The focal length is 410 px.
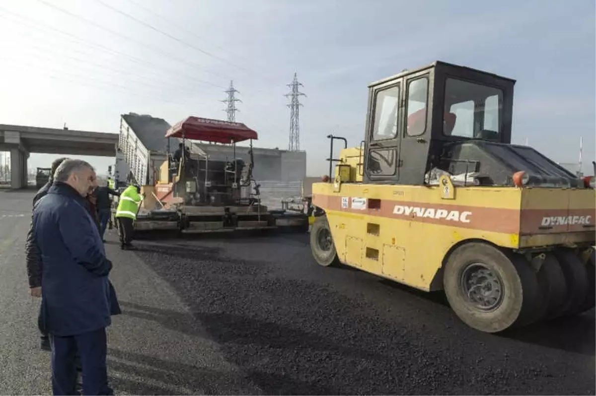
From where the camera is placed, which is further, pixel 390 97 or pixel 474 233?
pixel 390 97

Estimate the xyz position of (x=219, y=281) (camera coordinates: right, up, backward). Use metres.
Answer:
(-1.10, -1.17, -5.75)

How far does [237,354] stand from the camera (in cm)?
342

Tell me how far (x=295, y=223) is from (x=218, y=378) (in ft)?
26.2

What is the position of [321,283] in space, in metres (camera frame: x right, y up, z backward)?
(0.33, -1.19, -5.71)

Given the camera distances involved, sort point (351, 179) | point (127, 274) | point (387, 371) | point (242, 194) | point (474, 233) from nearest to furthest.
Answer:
point (387, 371), point (474, 233), point (127, 274), point (351, 179), point (242, 194)

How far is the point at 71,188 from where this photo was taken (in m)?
2.48

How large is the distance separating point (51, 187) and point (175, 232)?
7470 millimetres

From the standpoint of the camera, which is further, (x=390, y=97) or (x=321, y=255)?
(x=321, y=255)

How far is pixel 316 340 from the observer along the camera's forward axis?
374 centimetres

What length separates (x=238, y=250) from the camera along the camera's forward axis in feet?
27.2

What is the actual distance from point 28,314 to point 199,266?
2.67 meters

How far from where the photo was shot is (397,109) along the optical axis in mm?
5379

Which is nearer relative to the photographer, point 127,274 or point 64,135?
point 127,274

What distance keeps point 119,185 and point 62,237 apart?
14.0 meters

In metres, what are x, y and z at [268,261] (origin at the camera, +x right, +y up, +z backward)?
(-0.52, -1.11, -7.15)

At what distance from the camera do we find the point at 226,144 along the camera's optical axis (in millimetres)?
11680

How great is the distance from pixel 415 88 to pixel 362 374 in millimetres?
3530

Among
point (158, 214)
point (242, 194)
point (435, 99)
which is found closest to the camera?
point (435, 99)

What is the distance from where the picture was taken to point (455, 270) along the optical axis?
4.29m

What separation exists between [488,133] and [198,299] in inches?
168

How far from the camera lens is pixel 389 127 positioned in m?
5.51

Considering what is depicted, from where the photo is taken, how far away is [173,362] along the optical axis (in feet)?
10.7
